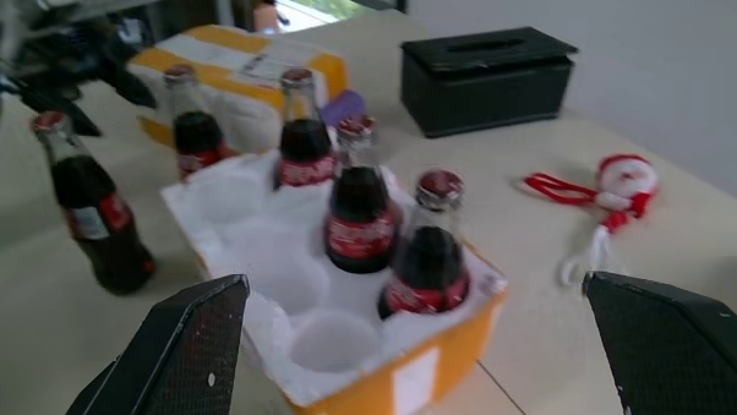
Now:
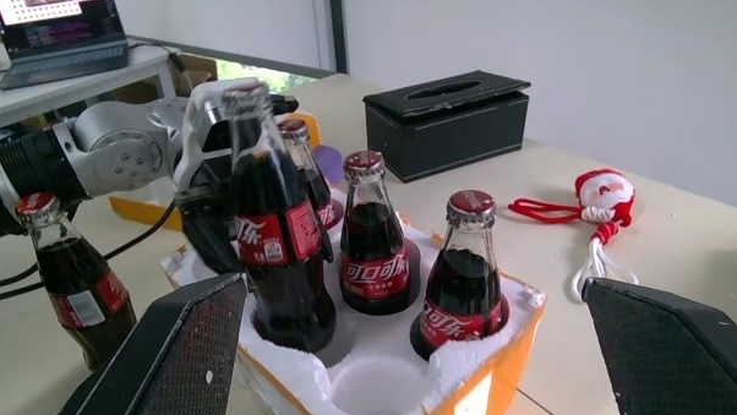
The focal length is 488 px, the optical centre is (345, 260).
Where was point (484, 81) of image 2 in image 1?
[530, 40]
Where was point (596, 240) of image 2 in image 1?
[602, 228]
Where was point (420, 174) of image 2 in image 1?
[445, 132]
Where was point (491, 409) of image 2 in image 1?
[441, 378]
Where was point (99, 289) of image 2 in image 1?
[104, 207]
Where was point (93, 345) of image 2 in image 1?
[98, 257]
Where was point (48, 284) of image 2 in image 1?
[58, 197]
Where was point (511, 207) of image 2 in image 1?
[526, 180]
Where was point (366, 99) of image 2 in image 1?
[405, 46]
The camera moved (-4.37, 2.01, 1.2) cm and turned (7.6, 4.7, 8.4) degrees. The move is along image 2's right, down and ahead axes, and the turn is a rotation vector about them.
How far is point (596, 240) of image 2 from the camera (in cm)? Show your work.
Same point in image 1: (602, 228)
Lens distortion: small
Corrected for the turn = (602, 228) rotated by (-7.6, -4.7, -8.4) degrees = (550, 260)
Shift in x = 550 - 596 = -46 px
Pixels from centre = 550 - 345 = 205 px
Depth = (focal length * move right - pixels from centre * move ahead) / shift = (488 * (-4.37) - 205 * 1.2) / (-46) = (-2132.56 - 246) / (-46) = -2378.56 / (-46) = 51.7 cm
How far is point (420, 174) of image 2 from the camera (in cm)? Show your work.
Same point in image 1: (445, 132)
Lens distortion: small
Corrected for the turn = (445, 132) rotated by (-7.6, -4.7, -8.4) degrees = (388, 190)
Shift in x = 388 - 420 = -32 px
Pixels from centre = 388 - 345 = 43 px
Depth = (focal length * move right - pixels from centre * move ahead) / shift = (488 * (-4.37) - 43 * 1.2) / (-32) = (-2132.56 - 51.6) / (-32) = -2184.16 / (-32) = 68.3 cm
